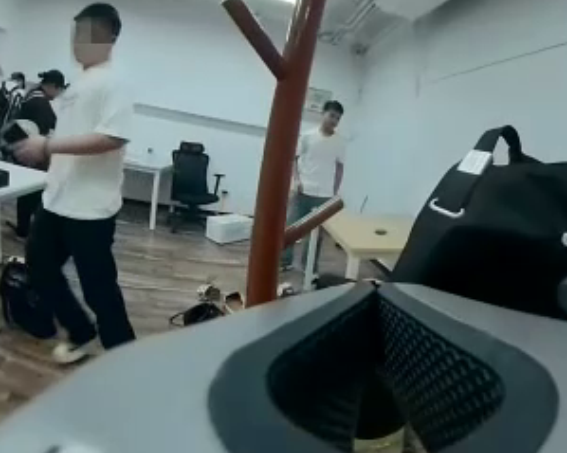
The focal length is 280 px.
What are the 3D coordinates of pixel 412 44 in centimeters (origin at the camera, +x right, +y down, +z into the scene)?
(146.8, -217.8, 272.3)

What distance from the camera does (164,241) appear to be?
11.195 feet

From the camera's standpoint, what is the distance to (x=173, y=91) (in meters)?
4.08

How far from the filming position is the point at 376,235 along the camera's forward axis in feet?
6.13

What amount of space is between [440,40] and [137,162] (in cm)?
406.9

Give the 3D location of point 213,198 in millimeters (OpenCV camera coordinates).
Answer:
(-931, -354, 3947)

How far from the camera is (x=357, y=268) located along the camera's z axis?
5.401 ft

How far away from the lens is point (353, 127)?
14.647 ft

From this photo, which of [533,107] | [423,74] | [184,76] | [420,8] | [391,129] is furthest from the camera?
[184,76]

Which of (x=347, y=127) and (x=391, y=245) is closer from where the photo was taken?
(x=391, y=245)

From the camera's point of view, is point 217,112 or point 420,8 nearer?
point 420,8

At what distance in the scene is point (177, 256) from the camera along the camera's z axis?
3.13 metres

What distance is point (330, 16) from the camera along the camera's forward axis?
345.7 cm

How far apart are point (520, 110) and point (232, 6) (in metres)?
2.11

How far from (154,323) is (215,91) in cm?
338.2

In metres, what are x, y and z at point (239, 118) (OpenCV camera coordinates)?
(-0.730, -1.619, 4.330)

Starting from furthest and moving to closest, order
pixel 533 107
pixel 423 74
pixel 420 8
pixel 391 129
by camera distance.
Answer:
pixel 391 129 → pixel 423 74 → pixel 420 8 → pixel 533 107

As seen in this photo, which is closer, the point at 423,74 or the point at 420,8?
the point at 420,8

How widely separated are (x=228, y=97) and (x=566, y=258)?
15.241 feet

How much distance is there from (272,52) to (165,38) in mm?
4735

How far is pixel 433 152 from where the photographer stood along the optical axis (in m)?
2.41

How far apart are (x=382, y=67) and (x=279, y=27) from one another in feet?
5.82

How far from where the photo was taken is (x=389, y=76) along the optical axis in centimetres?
327.2
